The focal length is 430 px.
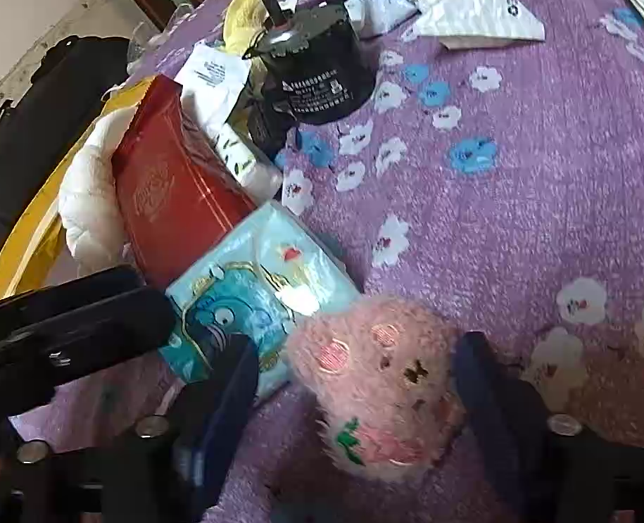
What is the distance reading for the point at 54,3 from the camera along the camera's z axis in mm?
1291

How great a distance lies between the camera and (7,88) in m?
1.187

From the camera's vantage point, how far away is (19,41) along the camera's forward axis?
1205 millimetres

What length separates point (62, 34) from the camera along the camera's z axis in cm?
133.3

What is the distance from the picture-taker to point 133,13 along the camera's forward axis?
1.561 metres
